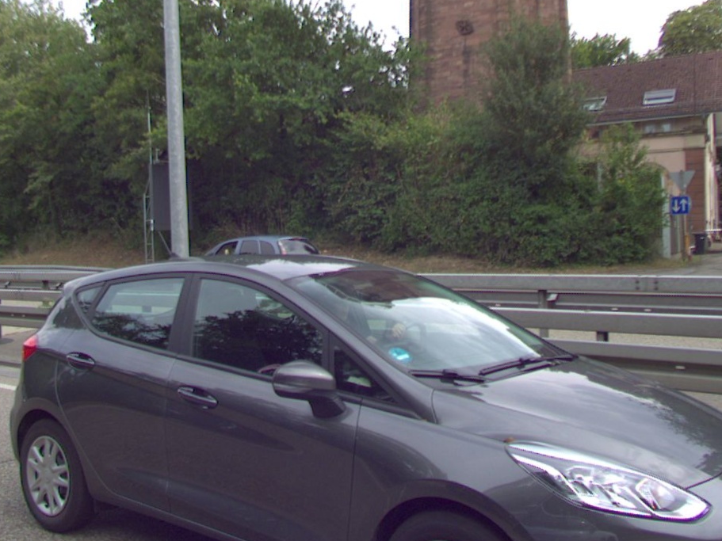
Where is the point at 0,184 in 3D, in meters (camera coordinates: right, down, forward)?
(-25.46, -5.86, 53.82)

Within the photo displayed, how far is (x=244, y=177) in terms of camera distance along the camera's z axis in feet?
117

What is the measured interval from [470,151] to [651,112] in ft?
59.4

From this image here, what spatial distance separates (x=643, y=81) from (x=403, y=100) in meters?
19.1

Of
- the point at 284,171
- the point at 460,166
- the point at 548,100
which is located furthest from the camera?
the point at 284,171

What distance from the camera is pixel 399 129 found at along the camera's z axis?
1098 inches

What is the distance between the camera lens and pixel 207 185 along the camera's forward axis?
118ft

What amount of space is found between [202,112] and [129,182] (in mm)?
12262

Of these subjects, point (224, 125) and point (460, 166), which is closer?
point (460, 166)

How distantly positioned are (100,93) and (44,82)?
6.94 meters

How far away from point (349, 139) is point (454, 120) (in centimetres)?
390

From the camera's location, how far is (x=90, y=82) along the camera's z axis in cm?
3410

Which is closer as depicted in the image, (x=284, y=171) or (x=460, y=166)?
(x=460, y=166)

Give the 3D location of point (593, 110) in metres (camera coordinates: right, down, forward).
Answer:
(6.85, -4.63, 24.07)

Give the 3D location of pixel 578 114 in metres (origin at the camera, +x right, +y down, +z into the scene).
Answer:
(6.50, -4.60, 24.44)

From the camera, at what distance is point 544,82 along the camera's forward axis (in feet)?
80.9

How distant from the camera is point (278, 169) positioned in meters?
32.3

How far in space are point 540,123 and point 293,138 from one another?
39.3 feet

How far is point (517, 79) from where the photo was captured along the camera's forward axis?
2446 centimetres

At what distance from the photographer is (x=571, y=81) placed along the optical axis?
24.1 m

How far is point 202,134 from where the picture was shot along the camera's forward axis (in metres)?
31.8

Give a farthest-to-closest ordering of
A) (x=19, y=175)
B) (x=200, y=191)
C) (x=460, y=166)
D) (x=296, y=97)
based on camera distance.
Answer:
1. (x=19, y=175)
2. (x=200, y=191)
3. (x=296, y=97)
4. (x=460, y=166)

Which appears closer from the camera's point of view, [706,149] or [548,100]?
[548,100]
